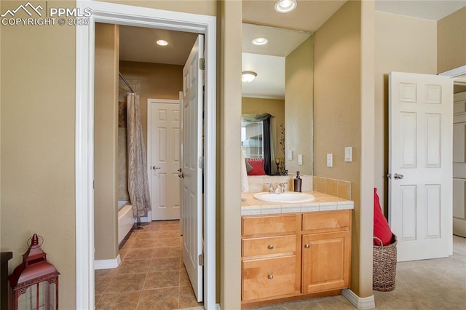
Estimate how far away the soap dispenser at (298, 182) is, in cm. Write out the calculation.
Endpoints: (297, 170), (297, 192)
True size ≈ 20.5 cm
Apparent size = 192 - 170 = 22 px
Focal length ≈ 230 px
Distance = focal length · true size / apparent size = 230 · 20.5 / 22 = 214.3 cm
